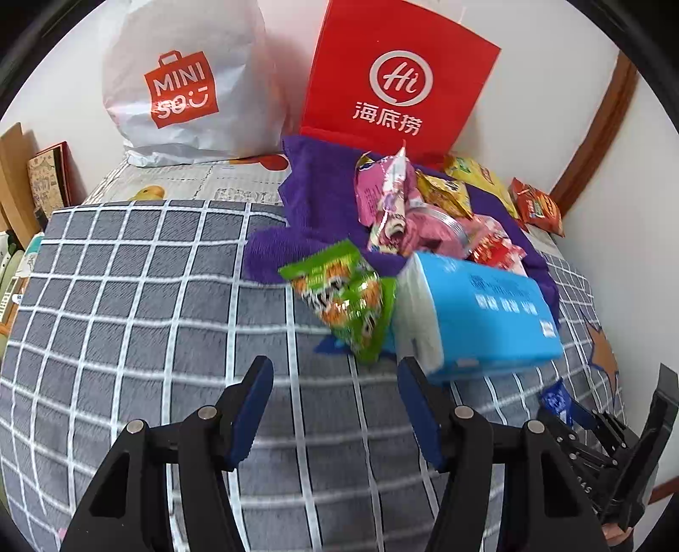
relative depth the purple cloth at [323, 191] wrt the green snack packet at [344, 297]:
86 millimetres.
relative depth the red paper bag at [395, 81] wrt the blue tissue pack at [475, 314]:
89 millimetres.
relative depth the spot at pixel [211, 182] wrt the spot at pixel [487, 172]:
-154 millimetres.
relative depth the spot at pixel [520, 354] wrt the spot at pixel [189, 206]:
-63 millimetres.
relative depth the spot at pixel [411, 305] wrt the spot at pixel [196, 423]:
114 millimetres.
